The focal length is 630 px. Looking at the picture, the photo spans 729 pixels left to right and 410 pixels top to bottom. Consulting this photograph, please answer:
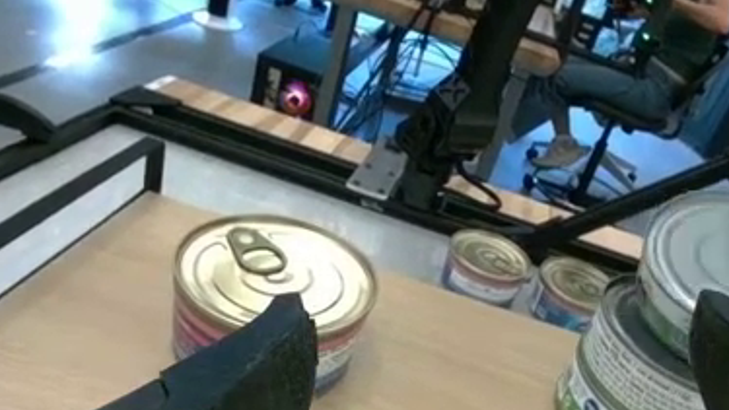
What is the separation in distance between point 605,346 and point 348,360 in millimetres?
115

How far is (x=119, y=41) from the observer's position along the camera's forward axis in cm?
349.9

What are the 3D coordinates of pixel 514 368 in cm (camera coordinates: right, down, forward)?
(7.9, 8.6, 32.3)

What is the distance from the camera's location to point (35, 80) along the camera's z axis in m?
2.888

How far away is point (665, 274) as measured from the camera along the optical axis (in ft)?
0.774

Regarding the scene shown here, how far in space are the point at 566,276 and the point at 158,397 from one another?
0.624 meters

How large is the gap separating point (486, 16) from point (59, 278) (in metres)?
0.473

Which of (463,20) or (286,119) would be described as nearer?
(286,119)

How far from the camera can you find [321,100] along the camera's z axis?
2292 mm

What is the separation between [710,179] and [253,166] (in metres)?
0.517

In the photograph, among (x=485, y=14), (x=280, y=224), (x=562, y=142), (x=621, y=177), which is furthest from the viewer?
(x=621, y=177)

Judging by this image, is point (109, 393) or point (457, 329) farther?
point (457, 329)

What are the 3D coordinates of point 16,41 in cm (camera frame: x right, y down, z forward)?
(-161.5, -76.4, 318.8)

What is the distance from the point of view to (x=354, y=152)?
34.39 inches

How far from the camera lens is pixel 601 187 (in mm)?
3198

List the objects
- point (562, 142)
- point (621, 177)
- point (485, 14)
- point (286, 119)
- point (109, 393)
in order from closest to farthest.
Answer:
point (109, 393), point (485, 14), point (286, 119), point (562, 142), point (621, 177)

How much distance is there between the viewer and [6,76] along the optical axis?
9.380 feet

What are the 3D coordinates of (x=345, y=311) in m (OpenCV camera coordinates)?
(-0.007, 0.045, 0.268)

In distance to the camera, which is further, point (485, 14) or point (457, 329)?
point (485, 14)

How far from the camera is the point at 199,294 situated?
0.842 feet

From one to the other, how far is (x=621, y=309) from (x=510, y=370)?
0.078 m

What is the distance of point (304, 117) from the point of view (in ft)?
8.066

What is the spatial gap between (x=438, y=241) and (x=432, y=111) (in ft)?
0.487
